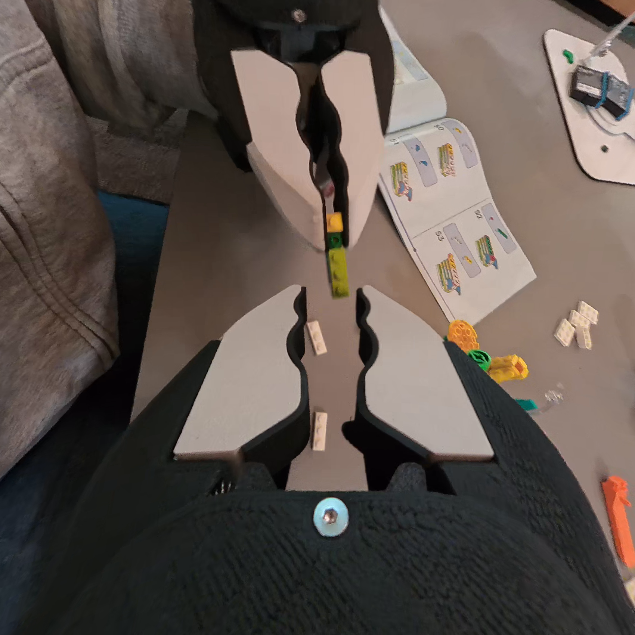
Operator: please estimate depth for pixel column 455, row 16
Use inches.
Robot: 13.2 in
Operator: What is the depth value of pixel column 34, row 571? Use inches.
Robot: 9.9 in
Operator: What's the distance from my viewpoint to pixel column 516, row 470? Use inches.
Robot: 2.3 in
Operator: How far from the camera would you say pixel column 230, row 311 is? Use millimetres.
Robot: 211 mm
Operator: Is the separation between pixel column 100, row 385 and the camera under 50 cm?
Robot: Yep
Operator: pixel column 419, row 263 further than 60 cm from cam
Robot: Nope
